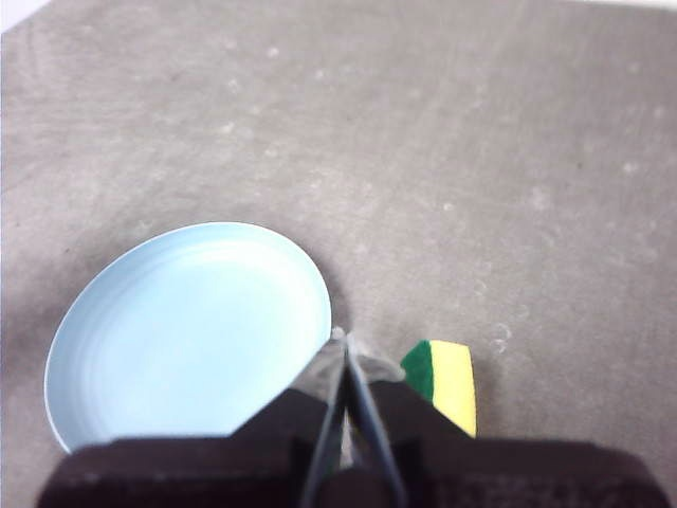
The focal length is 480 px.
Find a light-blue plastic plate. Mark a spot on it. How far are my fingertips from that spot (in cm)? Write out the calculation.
Where the fingertips would meet: pixel (346, 344), depth ≈ 13.4 cm
Light-blue plastic plate: pixel (198, 325), depth ≈ 35.5 cm
Ahead = object depth - fingertip depth = 35.5 - 13.4 = 22.1 cm
Right of the fingertips ≈ -11.0 cm
Down from the fingertips ≈ 2.8 cm
Straight-line distance = sqrt(ahead^2 + right^2 + down^2) = sqrt(22.1^2 + (-11.0)^2 + 2.8^2) = 24.8 cm
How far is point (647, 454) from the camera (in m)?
0.277
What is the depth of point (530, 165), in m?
0.423
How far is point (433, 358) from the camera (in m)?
0.260
